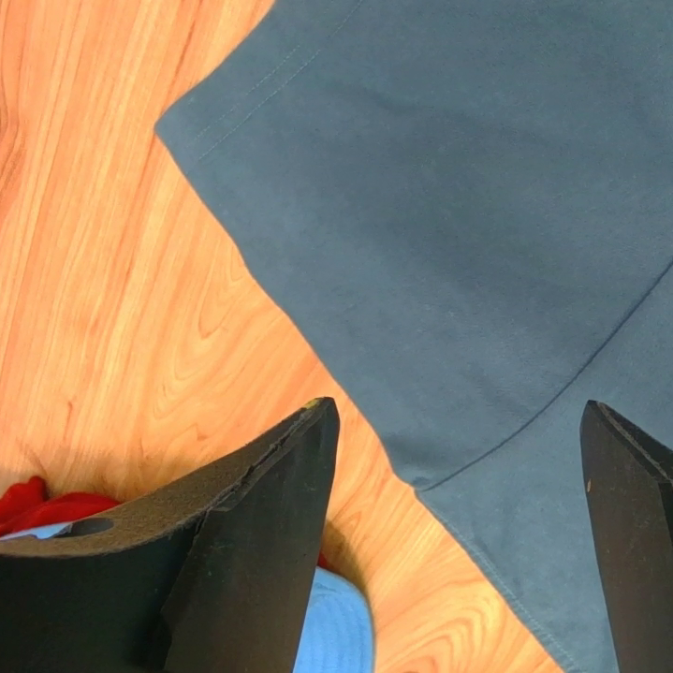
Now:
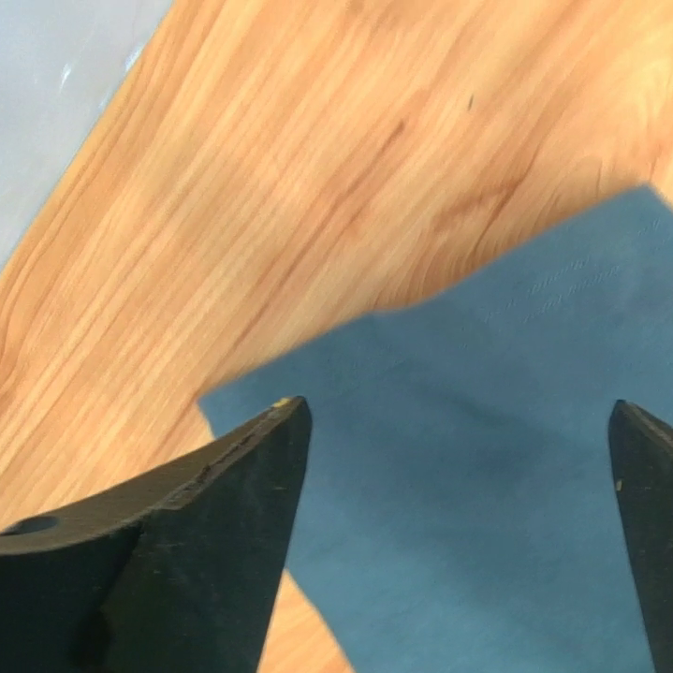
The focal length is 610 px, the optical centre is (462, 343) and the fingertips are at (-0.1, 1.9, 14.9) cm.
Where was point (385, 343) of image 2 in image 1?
[293, 42]
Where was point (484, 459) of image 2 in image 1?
[396, 148]
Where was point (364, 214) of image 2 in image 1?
out of view
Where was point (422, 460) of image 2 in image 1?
[345, 158]
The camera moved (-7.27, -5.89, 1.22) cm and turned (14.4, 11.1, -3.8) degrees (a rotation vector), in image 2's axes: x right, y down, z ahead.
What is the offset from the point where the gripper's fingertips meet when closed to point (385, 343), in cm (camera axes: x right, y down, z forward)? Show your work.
Match in image 1: (293, 42)
Lens distortion: small
Without the rotation = (293, 42) rotated by (-14.4, -11.1, 3.8) degrees = (194, 188)
Disparity in x = 194 - 385 = -191 px
Pixels from centre = 194 - 462 = -268 px
Depth = (focal length * move right - pixels from centre * move ahead) / disparity = (610 * (-7.27) - (-268) * 1.22) / (-191) = (-4434.7 - (-326.96)) / (-191) = -4107.74 / (-191) = 21.5 cm
Right of the camera = (x - centre x) * depth / focal length = (385 - 462) * 21.5 / 610 = -2.7 cm
Down from the camera = (y - centre y) * depth / focal length = (343 - 343) * 21.5 / 610 = 0.0 cm
From the fingertips = (right, down, depth) - fingertips = (-2.7, 0.0, 21.5) - (-0.1, 1.9, 14.9) = (-2.6, -1.9, 6.6) cm
Between the fingers? no
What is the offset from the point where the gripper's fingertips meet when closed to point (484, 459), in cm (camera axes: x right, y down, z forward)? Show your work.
Match in image 1: (396, 148)
Lens distortion: small
Without the rotation = (396, 148) rotated by (-14.4, -11.1, 3.8) degrees = (286, 296)
Disparity in x = 286 - 484 = -198 px
Pixels from centre = 286 - 462 = -176 px
Depth = (focal length * move right - pixels from centre * move ahead) / disparity = (610 * (-7.27) - (-176) * 1.22) / (-198) = (-4434.7 - (-214.72)) / (-198) = -4219.98 / (-198) = 21.3 cm
Right of the camera = (x - centre x) * depth / focal length = (484 - 462) * 21.3 / 610 = 0.8 cm
Down from the camera = (y - centre y) * depth / focal length = (459 - 343) * 21.3 / 610 = 4.1 cm
From the fingertips = (right, down, depth) - fingertips = (0.8, 4.1, 21.3) - (-0.1, 1.9, 14.9) = (0.9, 2.2, 6.4) cm
Between the fingers? no
